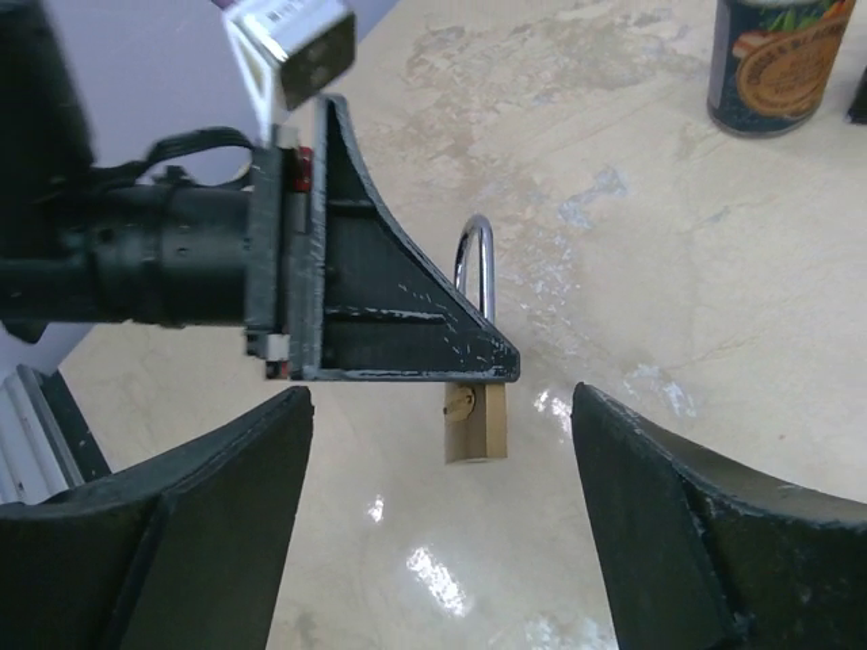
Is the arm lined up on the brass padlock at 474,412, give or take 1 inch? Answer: No
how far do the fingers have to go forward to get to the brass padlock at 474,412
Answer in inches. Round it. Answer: 1 inch
